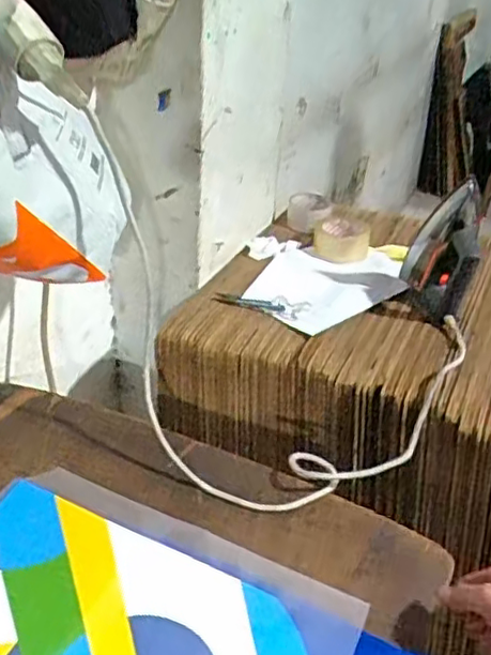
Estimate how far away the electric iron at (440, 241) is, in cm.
103.0
